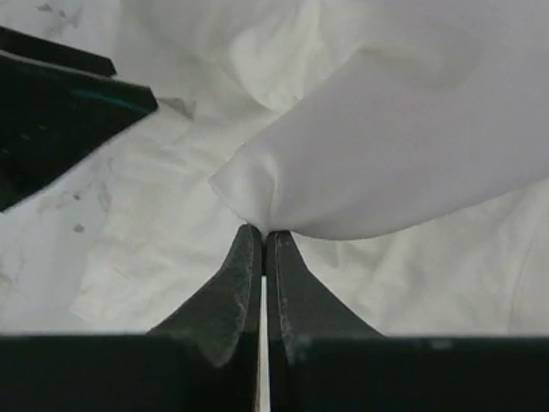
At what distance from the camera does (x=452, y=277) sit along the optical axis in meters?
0.29

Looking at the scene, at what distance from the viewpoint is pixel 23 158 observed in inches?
8.95

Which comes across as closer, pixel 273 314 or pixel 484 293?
pixel 273 314

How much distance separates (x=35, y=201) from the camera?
0.44m

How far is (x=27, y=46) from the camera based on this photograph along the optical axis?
299 millimetres

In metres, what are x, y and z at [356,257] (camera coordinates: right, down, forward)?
(0.049, 0.030, 0.316)

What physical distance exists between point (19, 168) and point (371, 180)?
0.494 ft

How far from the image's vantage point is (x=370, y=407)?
32mm

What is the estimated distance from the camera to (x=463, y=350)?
0.03m

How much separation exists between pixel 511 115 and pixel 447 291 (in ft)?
0.34

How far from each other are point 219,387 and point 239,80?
11.51 inches

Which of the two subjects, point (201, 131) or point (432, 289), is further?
point (201, 131)

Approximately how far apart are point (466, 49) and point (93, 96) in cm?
18.3

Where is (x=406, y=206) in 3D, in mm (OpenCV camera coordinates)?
(48, 0, 194)

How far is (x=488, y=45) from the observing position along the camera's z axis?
256 mm

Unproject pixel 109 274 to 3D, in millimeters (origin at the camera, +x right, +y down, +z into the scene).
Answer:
(-126, 52, 409)

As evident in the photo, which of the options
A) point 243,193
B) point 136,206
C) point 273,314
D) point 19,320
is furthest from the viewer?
point 19,320

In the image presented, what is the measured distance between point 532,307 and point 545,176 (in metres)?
0.07

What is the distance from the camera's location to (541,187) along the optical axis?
268 millimetres

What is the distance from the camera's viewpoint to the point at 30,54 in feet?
0.98

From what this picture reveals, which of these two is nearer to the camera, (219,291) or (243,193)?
(219,291)

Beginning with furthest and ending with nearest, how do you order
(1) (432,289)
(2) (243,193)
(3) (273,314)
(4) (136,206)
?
(4) (136,206) → (1) (432,289) → (2) (243,193) → (3) (273,314)
